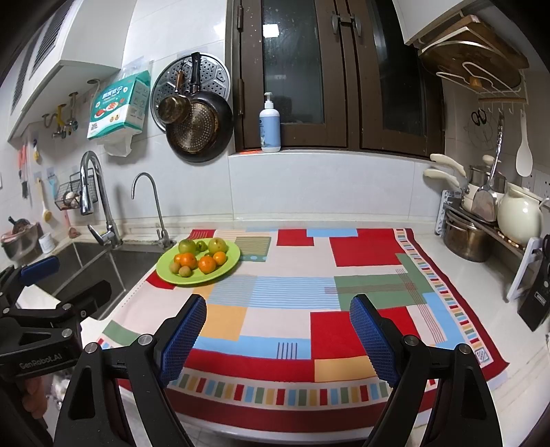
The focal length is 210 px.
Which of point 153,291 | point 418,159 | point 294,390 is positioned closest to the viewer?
point 294,390

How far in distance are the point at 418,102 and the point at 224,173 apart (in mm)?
727

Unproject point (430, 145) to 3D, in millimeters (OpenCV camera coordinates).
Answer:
(550, -327, 567)

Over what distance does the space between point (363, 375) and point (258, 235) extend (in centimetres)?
49.2

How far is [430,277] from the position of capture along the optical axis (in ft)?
1.32

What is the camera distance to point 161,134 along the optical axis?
571 mm

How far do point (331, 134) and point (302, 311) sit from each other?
21.07 inches

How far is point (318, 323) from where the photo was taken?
12.94 inches

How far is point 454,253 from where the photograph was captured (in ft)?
1.61

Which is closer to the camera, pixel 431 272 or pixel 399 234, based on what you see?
pixel 431 272

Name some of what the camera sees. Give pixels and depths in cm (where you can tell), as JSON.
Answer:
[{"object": "patchwork cloth", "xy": [296, 309], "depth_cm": 36.1}, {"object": "kitchen bench", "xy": [481, 285]}]

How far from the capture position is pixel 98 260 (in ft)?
1.87

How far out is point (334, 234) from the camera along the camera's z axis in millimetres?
622

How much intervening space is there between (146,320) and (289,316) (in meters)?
0.27

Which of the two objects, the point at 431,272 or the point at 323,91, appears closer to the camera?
the point at 431,272

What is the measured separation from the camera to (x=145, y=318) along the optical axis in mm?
326

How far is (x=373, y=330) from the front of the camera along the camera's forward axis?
0.08 m

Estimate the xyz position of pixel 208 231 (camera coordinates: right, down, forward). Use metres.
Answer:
(-0.227, -0.015, 0.669)
